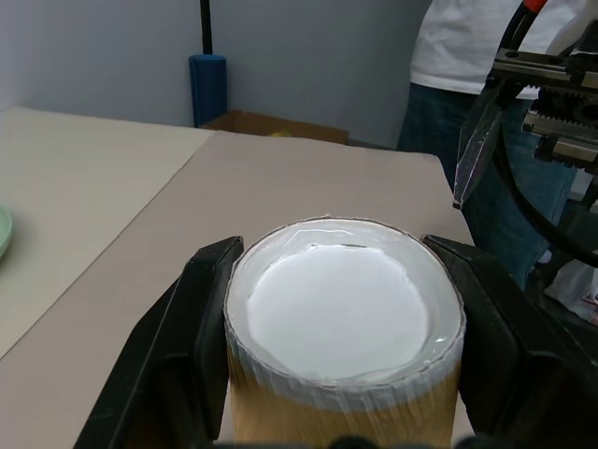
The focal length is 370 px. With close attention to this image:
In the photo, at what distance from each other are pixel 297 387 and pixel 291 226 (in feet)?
0.131

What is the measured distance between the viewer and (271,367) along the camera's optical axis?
63 mm

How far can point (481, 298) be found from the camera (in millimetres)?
67

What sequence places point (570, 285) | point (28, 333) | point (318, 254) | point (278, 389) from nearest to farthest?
point (278, 389) < point (318, 254) < point (28, 333) < point (570, 285)

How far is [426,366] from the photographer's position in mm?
62

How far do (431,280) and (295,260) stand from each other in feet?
0.097

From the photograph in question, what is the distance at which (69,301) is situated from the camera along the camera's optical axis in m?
0.312

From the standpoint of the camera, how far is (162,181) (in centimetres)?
50.4

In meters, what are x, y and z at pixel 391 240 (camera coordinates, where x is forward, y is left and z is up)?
(0.087, -0.022, -0.003)

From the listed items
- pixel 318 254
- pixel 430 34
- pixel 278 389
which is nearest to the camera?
pixel 278 389

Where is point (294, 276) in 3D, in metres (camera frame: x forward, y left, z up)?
(0.082, 0.001, -0.011)

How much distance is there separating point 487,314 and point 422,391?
1.8 centimetres

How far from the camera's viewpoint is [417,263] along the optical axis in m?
0.081

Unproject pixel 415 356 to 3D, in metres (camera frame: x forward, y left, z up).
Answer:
(0.064, -0.020, -0.023)

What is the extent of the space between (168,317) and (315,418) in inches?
1.19

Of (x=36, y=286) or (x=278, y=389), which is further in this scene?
(x=36, y=286)

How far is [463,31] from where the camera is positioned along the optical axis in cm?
73.4

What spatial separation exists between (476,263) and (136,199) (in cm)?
45.5

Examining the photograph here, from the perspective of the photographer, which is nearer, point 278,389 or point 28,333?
point 278,389

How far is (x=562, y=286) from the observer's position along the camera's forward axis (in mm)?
1262

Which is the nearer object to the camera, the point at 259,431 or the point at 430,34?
the point at 259,431

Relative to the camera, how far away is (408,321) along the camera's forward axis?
7.1cm
